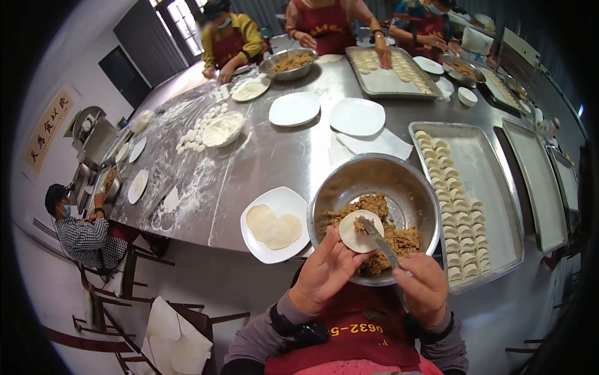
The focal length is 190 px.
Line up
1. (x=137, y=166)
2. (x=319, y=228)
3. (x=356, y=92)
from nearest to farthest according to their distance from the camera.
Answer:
(x=319, y=228) → (x=356, y=92) → (x=137, y=166)

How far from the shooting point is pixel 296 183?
51.6cm

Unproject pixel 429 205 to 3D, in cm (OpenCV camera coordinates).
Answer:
(27.9, 2.7, 35.2)

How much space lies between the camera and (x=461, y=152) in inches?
17.17

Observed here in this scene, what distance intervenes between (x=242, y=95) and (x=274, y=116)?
0.824 feet

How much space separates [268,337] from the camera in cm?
24.8

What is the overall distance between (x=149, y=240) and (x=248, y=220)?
3.588 feet

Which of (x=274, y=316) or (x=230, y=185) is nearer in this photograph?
(x=274, y=316)

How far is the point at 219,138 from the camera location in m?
0.594

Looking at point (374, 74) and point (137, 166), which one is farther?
point (137, 166)

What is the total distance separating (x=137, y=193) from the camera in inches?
24.47

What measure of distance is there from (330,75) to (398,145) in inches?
18.95

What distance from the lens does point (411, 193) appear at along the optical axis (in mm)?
404

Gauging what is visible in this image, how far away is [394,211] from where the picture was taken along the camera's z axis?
0.430 m

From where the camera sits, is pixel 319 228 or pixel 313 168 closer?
pixel 319 228

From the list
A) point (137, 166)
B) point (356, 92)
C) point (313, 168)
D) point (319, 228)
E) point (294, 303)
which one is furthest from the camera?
point (137, 166)

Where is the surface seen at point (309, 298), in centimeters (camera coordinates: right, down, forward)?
(1.0, 15.6, 25.3)

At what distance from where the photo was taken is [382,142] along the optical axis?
51.5 centimetres

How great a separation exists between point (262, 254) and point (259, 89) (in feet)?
2.215

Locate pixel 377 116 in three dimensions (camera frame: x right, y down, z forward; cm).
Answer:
(24.3, -24.8, 54.8)

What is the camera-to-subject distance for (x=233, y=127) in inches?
23.67

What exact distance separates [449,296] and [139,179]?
3.951 feet

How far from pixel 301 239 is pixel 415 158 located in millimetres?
413
